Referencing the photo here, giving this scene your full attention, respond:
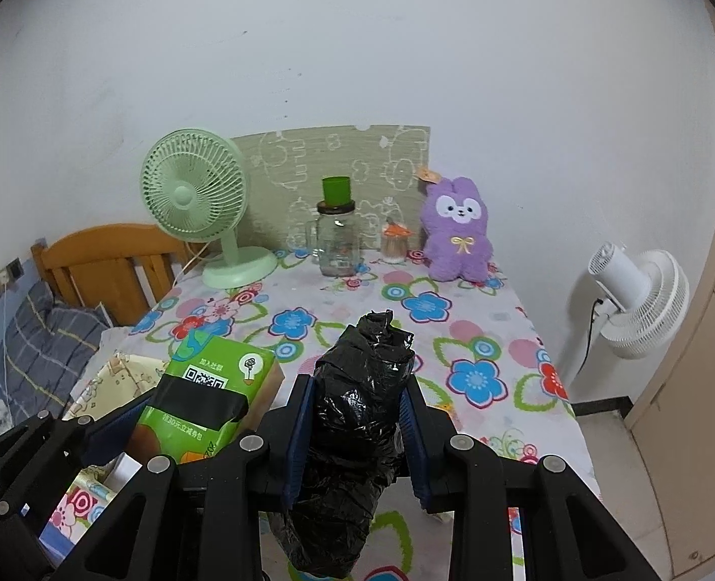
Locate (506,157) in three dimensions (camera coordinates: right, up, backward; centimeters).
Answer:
(32.8, 29.8, -58.7)

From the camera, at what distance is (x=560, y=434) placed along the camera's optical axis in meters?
0.275

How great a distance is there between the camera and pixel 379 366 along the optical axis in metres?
0.107

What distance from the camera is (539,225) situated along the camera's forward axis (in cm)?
65.2

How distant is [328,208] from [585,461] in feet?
1.797

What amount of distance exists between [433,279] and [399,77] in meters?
0.426

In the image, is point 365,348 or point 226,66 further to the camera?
point 226,66

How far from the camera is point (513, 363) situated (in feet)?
1.262

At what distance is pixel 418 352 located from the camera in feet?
1.364

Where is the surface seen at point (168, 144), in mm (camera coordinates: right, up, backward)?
(-318, 253, -414)

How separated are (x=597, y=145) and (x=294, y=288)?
0.784 meters

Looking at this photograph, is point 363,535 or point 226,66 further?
point 226,66

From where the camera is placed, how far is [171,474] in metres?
0.059

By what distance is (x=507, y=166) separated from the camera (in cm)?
59.7

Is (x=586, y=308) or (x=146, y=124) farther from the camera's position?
(x=586, y=308)

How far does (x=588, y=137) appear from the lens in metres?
0.520

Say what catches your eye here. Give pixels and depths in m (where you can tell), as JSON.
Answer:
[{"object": "purple plush rabbit", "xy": [456, 230], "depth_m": 0.560}, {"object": "white floor fan", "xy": [636, 303]}]

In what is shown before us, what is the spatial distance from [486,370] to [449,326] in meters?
0.101
